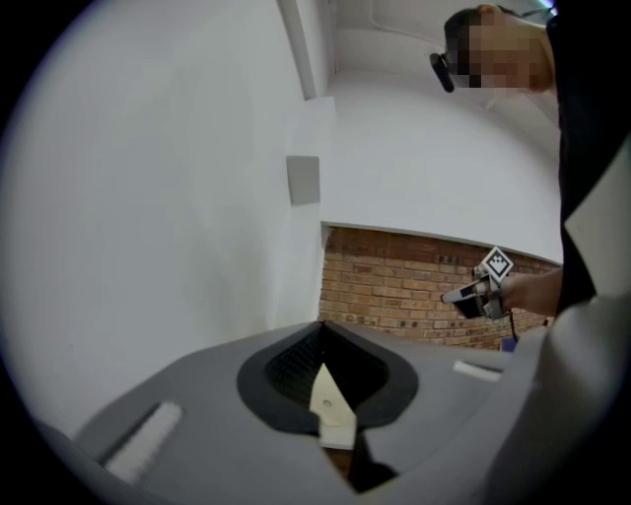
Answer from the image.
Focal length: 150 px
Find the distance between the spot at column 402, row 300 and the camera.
30.5 inches
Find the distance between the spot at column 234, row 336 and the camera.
14.9 inches
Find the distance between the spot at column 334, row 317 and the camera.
32.3 inches
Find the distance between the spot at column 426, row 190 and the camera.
26.8 inches
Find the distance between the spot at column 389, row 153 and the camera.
28.9 inches
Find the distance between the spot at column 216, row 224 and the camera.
11.9 inches
